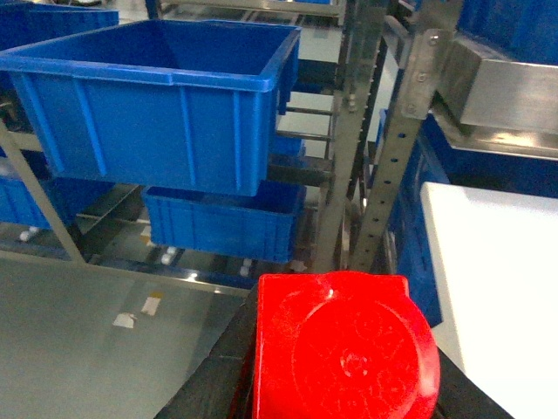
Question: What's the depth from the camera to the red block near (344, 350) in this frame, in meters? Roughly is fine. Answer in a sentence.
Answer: From the viewpoint of this photo, the red block near (344, 350) is 0.06 meters away.

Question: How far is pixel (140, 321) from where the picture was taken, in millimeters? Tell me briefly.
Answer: The camera sees pixel (140, 321) at a depth of 1142 millimeters.

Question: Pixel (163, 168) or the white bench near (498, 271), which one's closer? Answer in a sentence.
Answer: Of pixel (163, 168) and the white bench near (498, 271), the one nearer the lens is the white bench near (498, 271).

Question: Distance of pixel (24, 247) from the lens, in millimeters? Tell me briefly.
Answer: Measured from the camera, pixel (24, 247) is 1009 millimeters away.

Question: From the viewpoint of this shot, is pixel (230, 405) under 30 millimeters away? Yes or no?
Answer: no

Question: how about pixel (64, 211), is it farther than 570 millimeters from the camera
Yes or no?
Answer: yes

